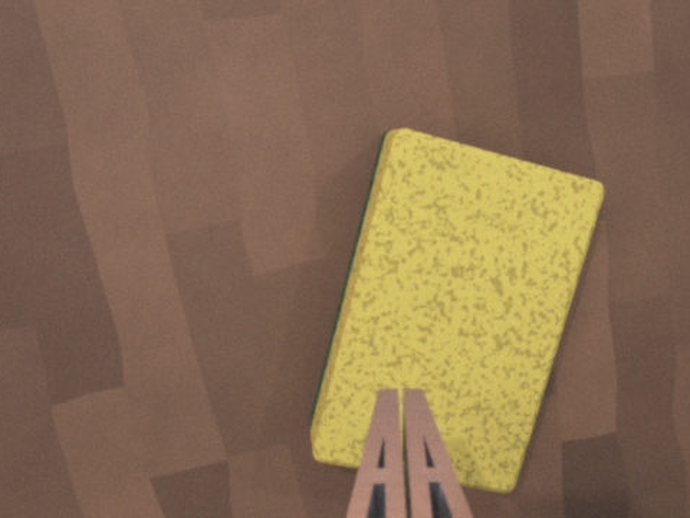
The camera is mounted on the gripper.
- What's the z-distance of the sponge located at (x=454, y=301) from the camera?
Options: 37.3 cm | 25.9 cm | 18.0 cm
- 18.0 cm
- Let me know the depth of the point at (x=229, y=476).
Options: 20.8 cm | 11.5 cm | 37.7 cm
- 20.8 cm
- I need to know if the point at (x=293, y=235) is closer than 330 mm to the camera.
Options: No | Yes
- Yes
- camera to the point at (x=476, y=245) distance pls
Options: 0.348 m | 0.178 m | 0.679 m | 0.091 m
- 0.178 m
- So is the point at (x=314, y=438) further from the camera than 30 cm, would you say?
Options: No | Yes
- No
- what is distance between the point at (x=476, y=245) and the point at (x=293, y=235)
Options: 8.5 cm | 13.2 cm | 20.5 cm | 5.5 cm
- 5.5 cm
